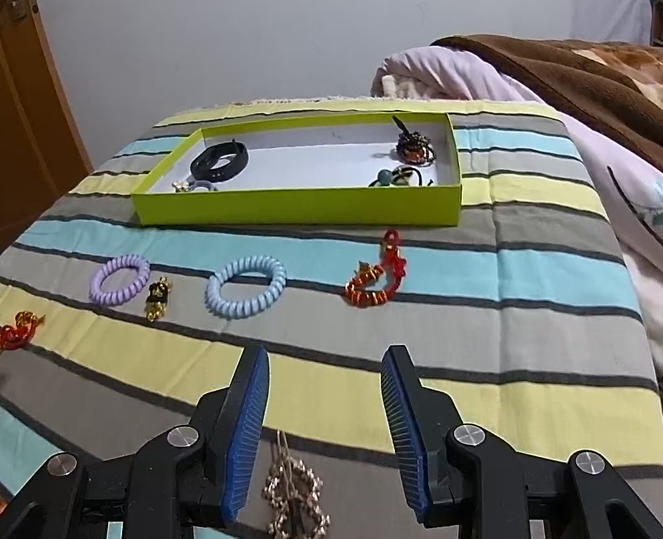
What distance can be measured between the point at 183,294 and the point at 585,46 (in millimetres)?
951

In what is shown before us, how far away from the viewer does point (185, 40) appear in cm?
114.8

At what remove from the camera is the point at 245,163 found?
0.41 metres

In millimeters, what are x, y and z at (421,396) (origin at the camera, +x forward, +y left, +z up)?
(94, -22, -30)

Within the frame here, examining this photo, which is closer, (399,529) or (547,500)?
(547,500)

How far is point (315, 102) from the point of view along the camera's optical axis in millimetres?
530

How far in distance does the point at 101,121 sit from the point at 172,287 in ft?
4.30

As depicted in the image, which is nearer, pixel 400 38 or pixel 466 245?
pixel 466 245

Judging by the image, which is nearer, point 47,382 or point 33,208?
point 47,382

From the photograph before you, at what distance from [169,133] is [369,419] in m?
0.50

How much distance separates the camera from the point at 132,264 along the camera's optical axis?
30.1 cm

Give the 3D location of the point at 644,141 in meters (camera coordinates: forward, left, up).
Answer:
(0.467, -0.477, 0.188)

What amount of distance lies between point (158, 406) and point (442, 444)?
0.580 feet

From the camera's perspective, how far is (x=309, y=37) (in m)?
1.24

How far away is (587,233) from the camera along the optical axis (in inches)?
10.23

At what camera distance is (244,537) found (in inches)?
5.77

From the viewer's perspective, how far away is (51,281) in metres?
0.30

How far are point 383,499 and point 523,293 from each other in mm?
145

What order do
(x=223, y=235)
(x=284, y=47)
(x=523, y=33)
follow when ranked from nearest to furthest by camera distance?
1. (x=223, y=235)
2. (x=284, y=47)
3. (x=523, y=33)

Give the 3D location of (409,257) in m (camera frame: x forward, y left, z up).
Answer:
(0.272, -0.052, 0.008)

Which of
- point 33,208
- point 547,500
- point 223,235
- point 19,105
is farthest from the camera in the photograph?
point 33,208

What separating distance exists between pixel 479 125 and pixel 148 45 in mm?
1204

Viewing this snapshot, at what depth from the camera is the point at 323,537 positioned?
5.70 inches
